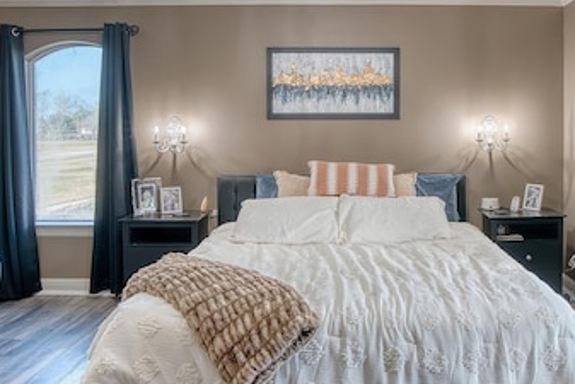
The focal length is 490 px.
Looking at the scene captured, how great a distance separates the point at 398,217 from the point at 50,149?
310 centimetres

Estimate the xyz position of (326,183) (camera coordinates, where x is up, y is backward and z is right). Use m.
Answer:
(0.07, -3.76, 0.32)

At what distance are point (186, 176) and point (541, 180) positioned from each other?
300cm

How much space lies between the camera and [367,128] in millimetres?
4032

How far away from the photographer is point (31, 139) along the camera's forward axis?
178 inches

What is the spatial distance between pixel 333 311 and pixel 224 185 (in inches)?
86.6

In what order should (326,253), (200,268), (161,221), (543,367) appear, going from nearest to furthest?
(543,367)
(200,268)
(326,253)
(161,221)

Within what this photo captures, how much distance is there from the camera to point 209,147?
425 cm

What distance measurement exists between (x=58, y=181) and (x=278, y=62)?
2162 mm

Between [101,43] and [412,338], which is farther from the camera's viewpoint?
[101,43]

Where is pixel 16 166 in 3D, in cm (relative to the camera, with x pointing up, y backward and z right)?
(24, -434, -213)

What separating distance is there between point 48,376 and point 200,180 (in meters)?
1.72

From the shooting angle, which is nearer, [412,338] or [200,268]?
[412,338]

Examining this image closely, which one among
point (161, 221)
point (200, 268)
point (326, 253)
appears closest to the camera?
point (200, 268)

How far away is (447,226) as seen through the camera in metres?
3.20

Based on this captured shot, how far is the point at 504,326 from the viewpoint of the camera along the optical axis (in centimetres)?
192

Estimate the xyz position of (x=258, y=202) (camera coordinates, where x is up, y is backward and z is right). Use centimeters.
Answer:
(-6, -352, -18)

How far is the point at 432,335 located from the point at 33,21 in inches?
162

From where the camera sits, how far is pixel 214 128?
4.23m

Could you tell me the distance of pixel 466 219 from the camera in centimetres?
386

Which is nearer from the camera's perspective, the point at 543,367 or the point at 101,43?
the point at 543,367

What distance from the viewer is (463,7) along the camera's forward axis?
3.78 m

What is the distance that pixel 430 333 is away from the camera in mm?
1949
